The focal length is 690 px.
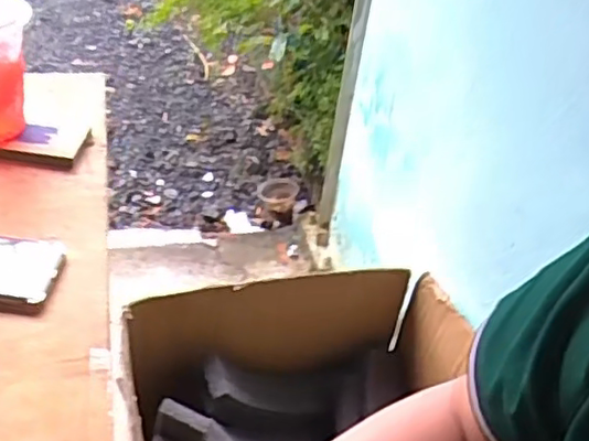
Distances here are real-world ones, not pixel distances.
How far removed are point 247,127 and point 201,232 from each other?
2.279 feet

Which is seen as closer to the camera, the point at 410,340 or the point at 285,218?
the point at 410,340

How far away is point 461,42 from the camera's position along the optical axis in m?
1.065

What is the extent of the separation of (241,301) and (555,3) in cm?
60.2

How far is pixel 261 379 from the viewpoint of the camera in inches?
43.63

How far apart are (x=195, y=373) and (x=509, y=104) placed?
578 mm

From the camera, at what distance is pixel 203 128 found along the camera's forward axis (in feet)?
8.277

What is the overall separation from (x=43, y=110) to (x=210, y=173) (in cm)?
144.7

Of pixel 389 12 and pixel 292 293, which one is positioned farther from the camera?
pixel 389 12

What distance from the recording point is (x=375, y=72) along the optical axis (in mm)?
1354

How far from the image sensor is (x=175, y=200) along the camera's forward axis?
7.107 ft

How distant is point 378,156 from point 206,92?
1.609 meters

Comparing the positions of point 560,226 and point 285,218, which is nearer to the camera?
point 560,226

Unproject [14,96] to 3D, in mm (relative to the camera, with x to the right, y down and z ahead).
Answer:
(-309, -137, 749)

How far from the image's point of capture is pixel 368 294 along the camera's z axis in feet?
3.759

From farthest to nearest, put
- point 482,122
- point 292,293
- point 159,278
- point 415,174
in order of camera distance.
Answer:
point 159,278 → point 415,174 → point 292,293 → point 482,122

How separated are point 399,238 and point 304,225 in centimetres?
68.9

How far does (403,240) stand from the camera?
3.968ft

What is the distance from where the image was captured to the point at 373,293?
1.147 metres

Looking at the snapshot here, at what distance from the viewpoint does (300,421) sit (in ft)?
3.585

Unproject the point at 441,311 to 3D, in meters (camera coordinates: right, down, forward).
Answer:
(0.226, 0.141, 1.085)

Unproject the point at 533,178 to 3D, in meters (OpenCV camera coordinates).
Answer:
(0.301, -0.053, 0.903)

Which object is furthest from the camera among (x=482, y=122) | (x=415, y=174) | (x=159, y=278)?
(x=159, y=278)
